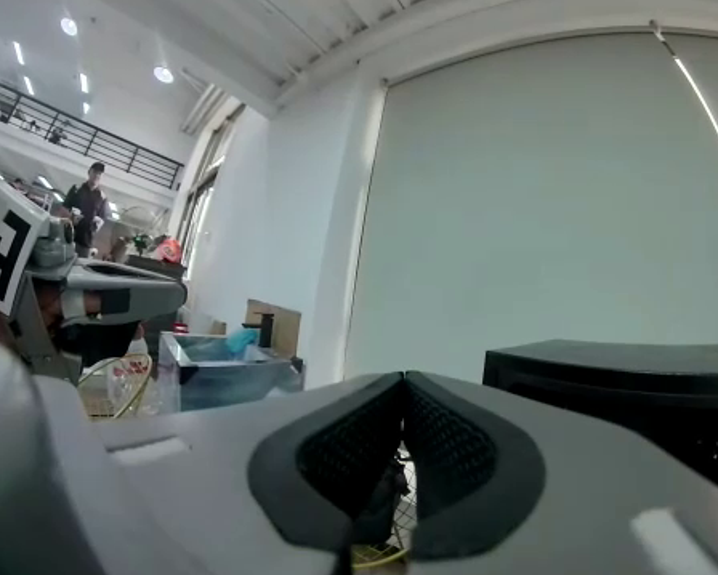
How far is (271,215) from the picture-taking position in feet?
5.20

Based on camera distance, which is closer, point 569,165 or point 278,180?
point 569,165

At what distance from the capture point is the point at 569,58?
23.09 inches

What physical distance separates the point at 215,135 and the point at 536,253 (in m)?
5.54

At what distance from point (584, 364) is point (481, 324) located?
691 millimetres

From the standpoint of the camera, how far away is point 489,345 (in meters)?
0.83

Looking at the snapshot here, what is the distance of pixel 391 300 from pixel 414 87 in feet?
4.51

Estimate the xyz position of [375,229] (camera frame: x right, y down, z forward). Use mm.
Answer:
(85, -305, 1248)

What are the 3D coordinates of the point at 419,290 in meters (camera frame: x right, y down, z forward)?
(0.265, 0.017, 1.049)

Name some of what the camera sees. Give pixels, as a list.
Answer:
- black fridge (651, 391)

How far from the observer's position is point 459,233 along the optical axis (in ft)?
3.12

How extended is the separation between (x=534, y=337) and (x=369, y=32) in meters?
2.09

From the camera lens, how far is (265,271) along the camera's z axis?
4.992ft

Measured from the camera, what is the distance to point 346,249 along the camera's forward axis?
1276 mm

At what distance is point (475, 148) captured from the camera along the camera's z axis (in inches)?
36.39

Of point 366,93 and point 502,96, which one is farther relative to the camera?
point 366,93

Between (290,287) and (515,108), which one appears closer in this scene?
(515,108)

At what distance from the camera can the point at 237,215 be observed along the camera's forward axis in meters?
1.96
